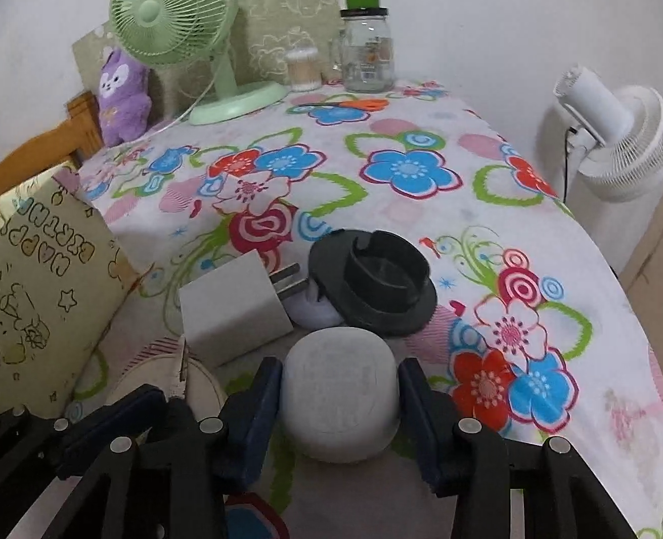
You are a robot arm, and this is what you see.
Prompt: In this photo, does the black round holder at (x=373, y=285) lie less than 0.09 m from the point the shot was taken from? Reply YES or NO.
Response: NO

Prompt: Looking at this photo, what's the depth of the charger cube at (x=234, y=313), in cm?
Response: 12.5

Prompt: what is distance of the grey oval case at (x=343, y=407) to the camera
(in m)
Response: 0.096

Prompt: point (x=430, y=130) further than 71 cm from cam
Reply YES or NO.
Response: NO

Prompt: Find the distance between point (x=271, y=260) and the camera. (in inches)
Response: 7.2

